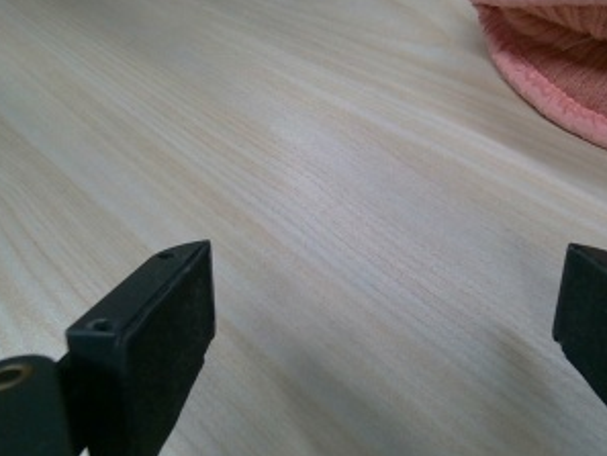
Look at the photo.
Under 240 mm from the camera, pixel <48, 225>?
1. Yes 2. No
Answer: 1. Yes
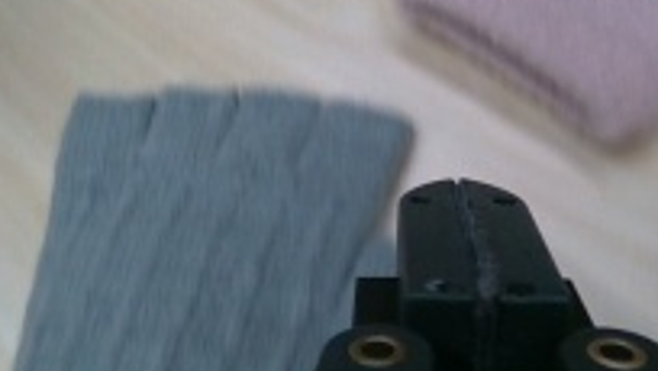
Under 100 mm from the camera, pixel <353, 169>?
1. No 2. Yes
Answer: 1. No
